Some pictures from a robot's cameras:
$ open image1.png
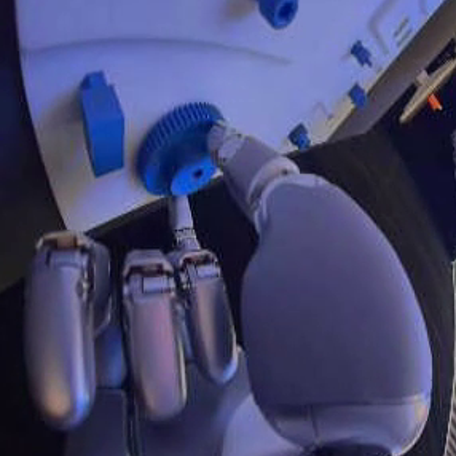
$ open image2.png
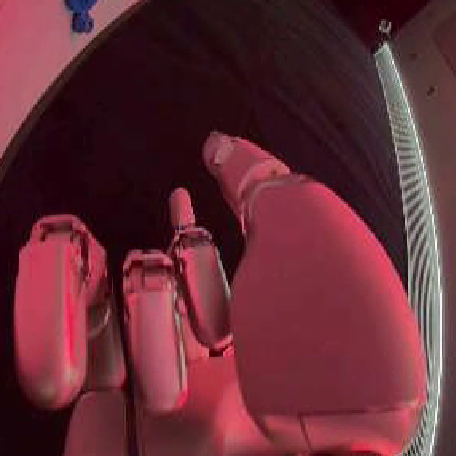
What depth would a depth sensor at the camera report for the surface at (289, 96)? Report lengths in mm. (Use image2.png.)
about 928 millimeters
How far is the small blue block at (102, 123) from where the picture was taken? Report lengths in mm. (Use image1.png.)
about 57 millimeters
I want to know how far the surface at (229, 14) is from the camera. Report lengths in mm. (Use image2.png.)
about 860 millimeters
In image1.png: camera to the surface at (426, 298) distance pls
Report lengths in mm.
about 1052 millimeters
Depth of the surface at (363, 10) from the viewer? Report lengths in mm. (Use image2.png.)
about 1718 millimeters
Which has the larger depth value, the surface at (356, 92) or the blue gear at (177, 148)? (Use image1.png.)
the surface at (356, 92)
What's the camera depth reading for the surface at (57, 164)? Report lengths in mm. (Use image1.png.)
about 80 millimeters
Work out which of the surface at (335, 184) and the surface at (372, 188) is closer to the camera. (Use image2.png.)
the surface at (335, 184)
